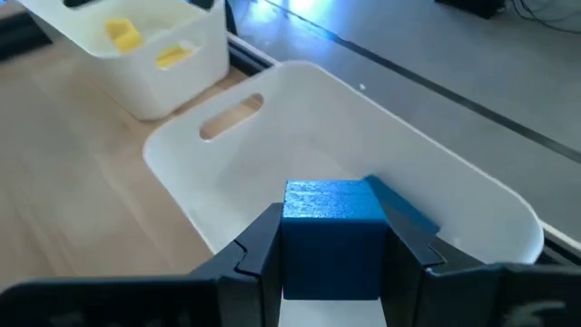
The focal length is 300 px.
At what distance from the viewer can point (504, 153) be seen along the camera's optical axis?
138.4 cm

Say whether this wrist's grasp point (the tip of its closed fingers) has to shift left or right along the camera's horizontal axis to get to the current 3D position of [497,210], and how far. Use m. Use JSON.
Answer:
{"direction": "right", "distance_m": 0.105}

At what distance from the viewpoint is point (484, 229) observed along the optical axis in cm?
18.0

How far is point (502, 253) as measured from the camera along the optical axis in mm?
173

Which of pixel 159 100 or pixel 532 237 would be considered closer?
pixel 532 237

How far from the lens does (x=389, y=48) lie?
1933mm

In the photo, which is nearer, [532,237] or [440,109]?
[532,237]

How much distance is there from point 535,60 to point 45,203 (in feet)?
8.00

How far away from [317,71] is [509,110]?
1.76 m

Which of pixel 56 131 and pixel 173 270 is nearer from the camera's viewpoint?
pixel 173 270

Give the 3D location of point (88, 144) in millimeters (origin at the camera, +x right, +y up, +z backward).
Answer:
(-208, 19, -291)

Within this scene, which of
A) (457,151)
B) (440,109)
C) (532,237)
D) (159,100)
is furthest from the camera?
(440,109)

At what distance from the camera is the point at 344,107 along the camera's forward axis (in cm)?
22.4

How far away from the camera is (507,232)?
168mm

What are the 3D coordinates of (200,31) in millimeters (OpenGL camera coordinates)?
(-95, 131, -289)

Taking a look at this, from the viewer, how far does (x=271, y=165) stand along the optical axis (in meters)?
0.27

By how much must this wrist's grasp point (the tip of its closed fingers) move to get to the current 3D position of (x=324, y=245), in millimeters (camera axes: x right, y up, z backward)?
(-3, -4, 27)

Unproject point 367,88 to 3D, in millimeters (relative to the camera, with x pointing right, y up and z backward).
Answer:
(407, 434, -1694)

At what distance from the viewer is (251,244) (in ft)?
0.23

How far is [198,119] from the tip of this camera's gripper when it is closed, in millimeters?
135

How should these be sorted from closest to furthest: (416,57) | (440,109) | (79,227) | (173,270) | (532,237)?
(532,237) < (173,270) < (79,227) < (440,109) < (416,57)

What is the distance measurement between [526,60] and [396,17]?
2.946ft

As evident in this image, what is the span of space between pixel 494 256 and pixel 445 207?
40 millimetres

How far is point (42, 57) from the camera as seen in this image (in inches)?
15.16

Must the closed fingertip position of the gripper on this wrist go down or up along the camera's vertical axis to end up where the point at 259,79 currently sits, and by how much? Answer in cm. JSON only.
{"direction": "up", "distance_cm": 8.3}

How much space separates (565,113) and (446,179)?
6.279ft

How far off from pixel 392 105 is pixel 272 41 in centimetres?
96.2
